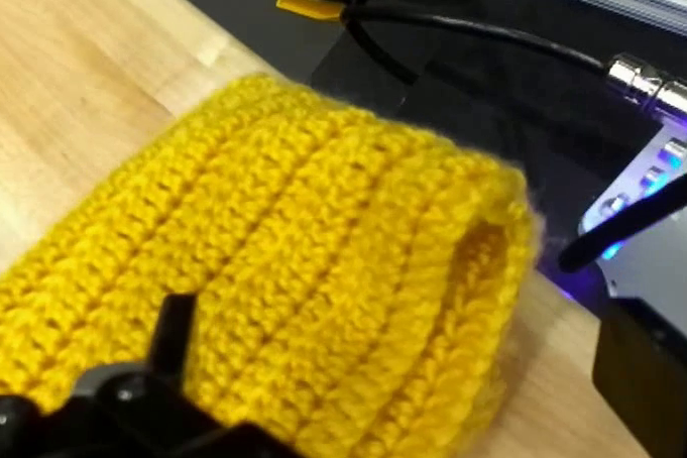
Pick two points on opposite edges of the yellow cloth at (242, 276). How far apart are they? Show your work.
Physical size ≈ 15.2 cm
Edge pixels: (20, 260), (515, 296)
Apparent size = √((515 - 20)² + (296 - 260)²) = 496 px
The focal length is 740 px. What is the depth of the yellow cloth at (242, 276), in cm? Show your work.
Depth = focal length · physical size / apparent size = 740 · 15.2 / 496 = 22.7 cm
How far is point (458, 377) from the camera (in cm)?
20.8
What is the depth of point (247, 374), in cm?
20.4
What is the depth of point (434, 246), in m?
0.20
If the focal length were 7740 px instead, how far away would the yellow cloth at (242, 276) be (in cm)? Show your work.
Depth = focal length · physical size / apparent size = 7740 · 15.2 / 496 = 237.2 cm
